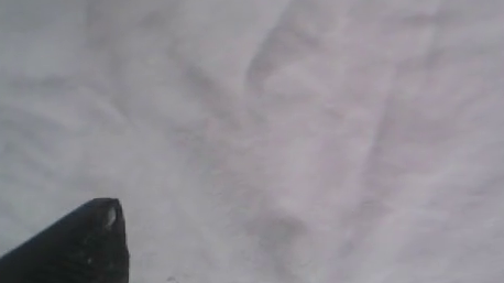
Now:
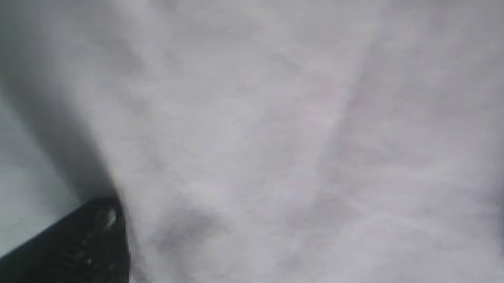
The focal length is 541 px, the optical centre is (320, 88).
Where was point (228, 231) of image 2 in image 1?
[303, 231]
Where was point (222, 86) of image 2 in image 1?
[294, 133]
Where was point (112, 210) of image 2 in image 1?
on the gripper
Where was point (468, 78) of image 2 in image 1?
[454, 112]
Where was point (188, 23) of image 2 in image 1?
[270, 96]
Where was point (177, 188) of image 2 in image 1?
[268, 204]
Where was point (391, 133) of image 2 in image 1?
[407, 153]
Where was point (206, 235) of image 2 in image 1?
[288, 234]
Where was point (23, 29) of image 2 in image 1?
[166, 110]
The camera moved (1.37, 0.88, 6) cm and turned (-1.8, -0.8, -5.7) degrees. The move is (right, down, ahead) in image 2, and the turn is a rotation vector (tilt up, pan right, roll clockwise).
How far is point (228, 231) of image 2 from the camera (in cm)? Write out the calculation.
Match in image 1: (303, 231)
Lens distortion: small
Without the rotation = (303, 231) rotated by (1.8, 0.8, 5.7) degrees = (297, 211)
Shift in x = 297 - 228 = 69 px
Pixels from centre = 297 - 320 = -23 px
Depth = (focal length × move right - pixels from centre × move ahead) / shift = (541 × 1.37 - (-23) × 6) / 69 = (741.17 - (-138)) / 69 = 879.17 / 69 = 12.7 cm
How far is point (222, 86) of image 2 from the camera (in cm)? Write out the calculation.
Match in image 1: (294, 133)
Lens distortion: small
Without the rotation = (294, 133) rotated by (1.8, 0.8, 5.7) degrees = (298, 114)
Shift in x = 298 - 222 = 76 px
Pixels from centre = 298 - 320 = -22 px
Depth = (focal length × move right - pixels from centre × move ahead) / shift = (541 × 1.37 - (-22) × 6) / 76 = (741.17 - (-132)) / 76 = 873.17 / 76 = 11.5 cm
